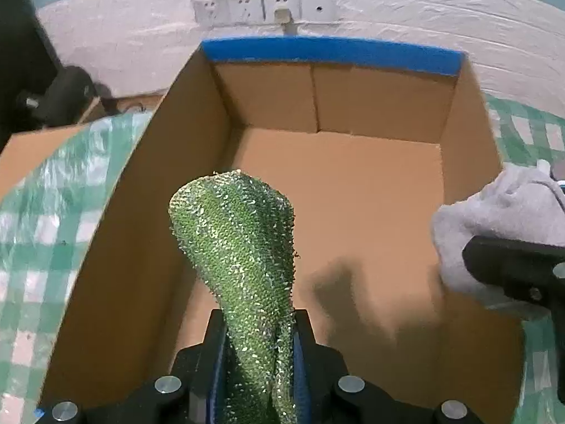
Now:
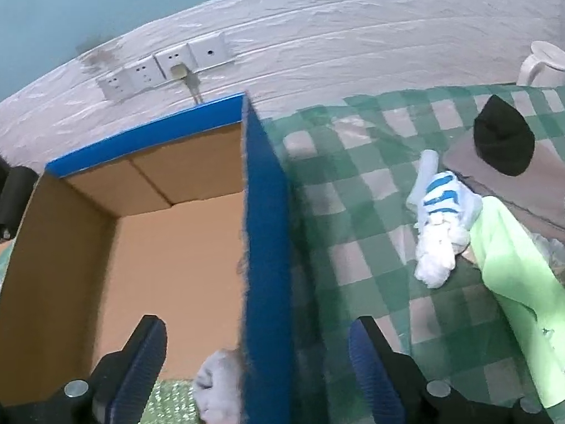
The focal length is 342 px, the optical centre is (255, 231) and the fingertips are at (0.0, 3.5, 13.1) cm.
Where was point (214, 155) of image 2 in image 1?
[397, 97]
